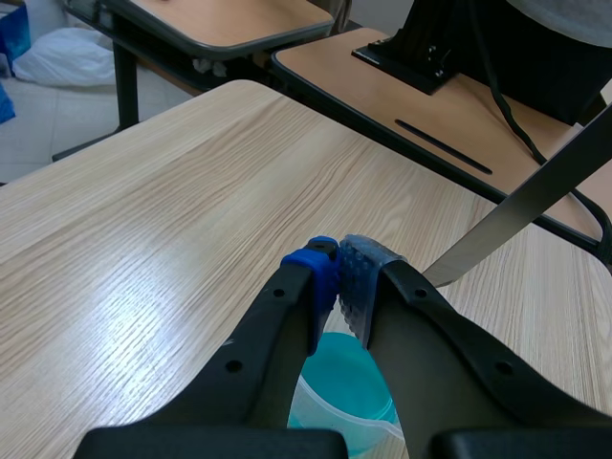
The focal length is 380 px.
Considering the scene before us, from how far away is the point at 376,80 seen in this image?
28.63 inches

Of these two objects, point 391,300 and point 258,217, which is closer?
point 391,300

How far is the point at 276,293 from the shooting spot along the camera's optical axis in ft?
0.294

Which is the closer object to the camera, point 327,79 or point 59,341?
point 59,341

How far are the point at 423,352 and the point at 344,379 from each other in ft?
0.695

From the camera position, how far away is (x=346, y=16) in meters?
1.183

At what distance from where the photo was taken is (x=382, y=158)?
54.0cm

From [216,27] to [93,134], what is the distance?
1083mm

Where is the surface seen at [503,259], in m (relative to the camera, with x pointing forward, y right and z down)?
(0.452, 0.235, 0.026)

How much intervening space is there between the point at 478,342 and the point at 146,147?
0.432 m

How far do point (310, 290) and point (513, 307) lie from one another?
1.247 feet

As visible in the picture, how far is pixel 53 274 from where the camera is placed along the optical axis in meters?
0.295

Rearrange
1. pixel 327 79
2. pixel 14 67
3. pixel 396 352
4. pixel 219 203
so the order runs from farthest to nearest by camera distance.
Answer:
pixel 14 67 > pixel 327 79 > pixel 219 203 > pixel 396 352

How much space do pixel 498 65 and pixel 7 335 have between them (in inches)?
37.69

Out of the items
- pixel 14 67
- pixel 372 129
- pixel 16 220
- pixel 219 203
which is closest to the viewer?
pixel 16 220

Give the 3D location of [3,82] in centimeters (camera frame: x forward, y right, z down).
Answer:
(164.9, -135.5, -68.9)

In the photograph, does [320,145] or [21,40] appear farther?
[21,40]

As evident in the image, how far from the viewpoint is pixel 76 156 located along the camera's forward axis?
0.388 meters

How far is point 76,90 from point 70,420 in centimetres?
196.4

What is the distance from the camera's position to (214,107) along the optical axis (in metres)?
0.517

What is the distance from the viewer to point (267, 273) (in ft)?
1.146

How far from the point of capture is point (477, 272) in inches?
16.70

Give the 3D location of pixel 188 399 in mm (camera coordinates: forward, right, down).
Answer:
(58, -19, 25)
